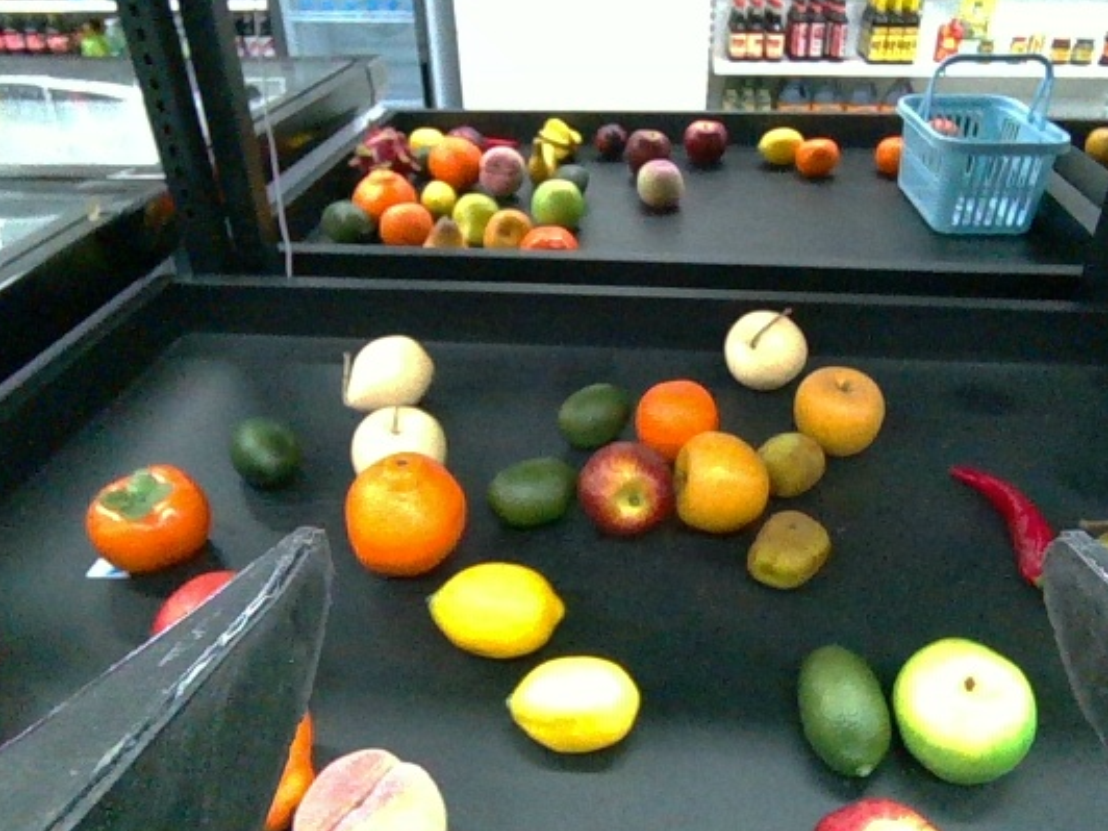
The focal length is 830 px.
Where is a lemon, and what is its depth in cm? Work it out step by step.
Pixel: (573, 702)
Endpoints: (537, 664), (618, 745)
Apparent span = sqrt((618 - 537)^2 + (745 - 664)^2) = 115 px
Physical span: about 7.3 cm
Distance = focal length * physical span / apparent span = 830 * 7.3 / 115 = 52.7 cm
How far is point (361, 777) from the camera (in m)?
0.471
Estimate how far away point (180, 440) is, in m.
0.850
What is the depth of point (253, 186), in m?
0.997
